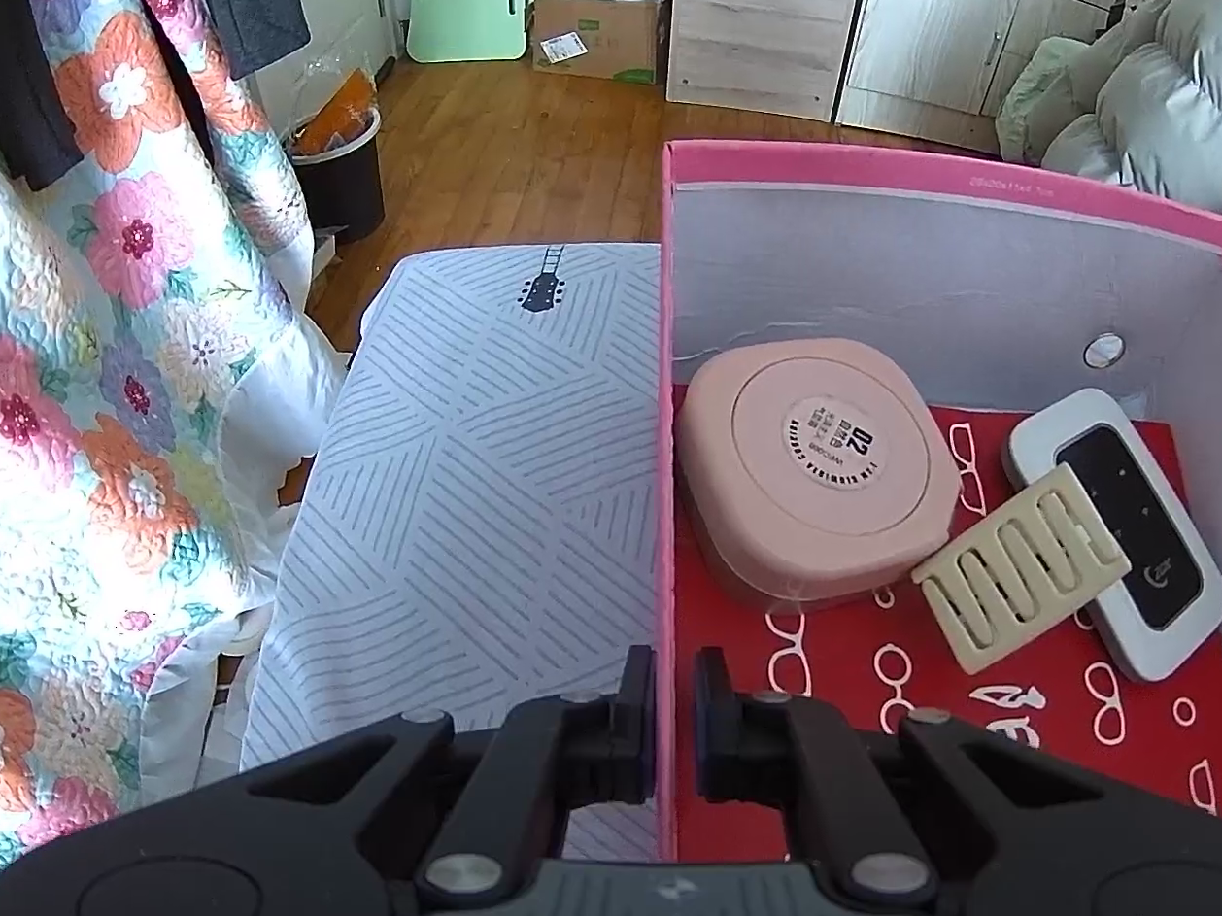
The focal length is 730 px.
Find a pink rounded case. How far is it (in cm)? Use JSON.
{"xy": [820, 476], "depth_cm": 17.6}
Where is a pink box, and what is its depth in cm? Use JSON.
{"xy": [982, 274], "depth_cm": 20.7}
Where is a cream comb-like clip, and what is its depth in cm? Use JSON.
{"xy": [1031, 563], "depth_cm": 17.0}
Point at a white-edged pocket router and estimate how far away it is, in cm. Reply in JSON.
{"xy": [1166, 607], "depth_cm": 19.6}
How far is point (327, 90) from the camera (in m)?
1.10
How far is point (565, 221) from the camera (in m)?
1.41
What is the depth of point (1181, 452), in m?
0.23
